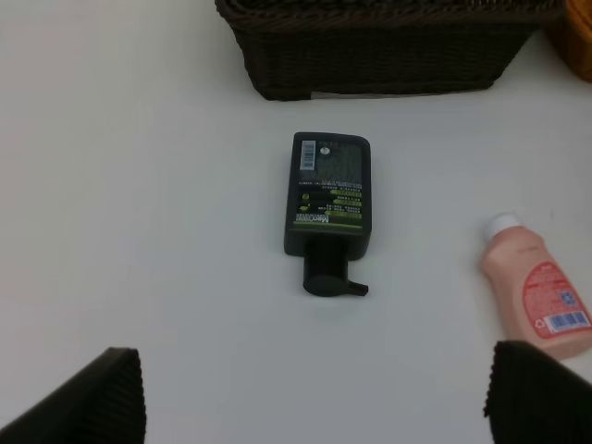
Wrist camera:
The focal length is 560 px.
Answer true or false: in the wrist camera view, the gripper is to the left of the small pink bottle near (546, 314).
True.
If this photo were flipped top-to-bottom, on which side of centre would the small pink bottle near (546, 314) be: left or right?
Right.
